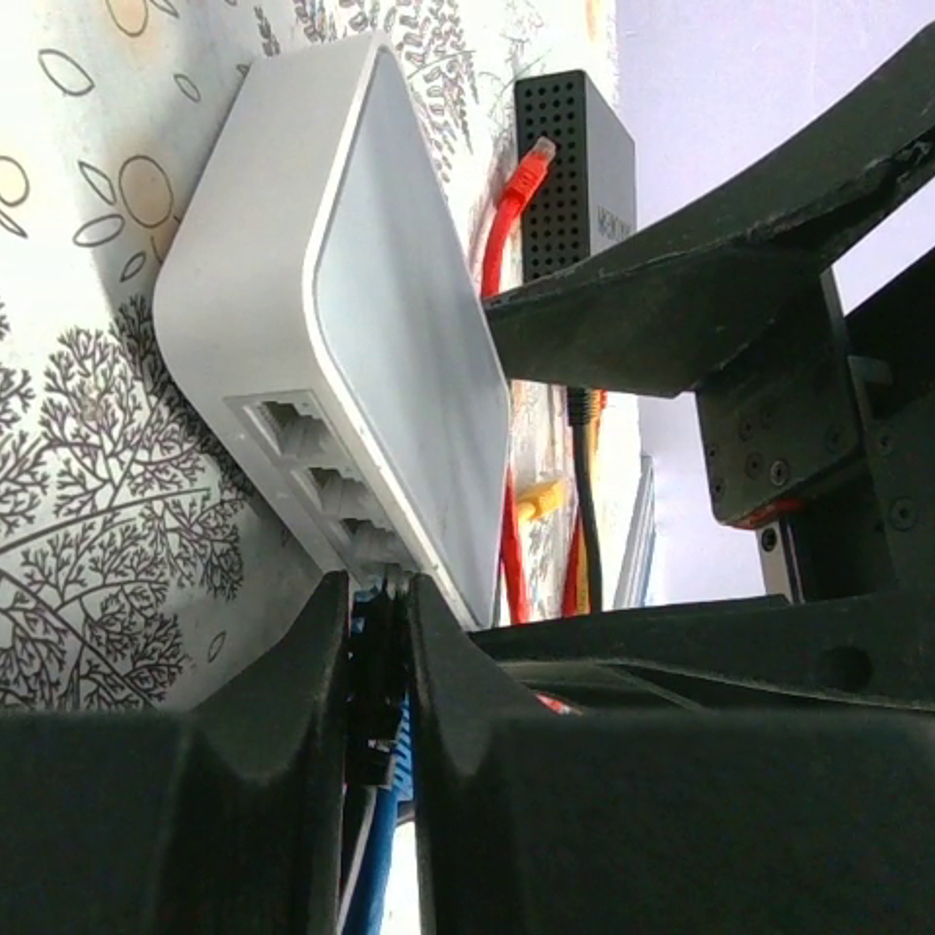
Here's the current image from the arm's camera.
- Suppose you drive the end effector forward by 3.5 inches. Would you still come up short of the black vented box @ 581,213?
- yes
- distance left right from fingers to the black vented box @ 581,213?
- Estimate: 7.0 centimeters right.
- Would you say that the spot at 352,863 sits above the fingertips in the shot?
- No.
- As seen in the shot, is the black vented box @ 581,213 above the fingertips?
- Yes.
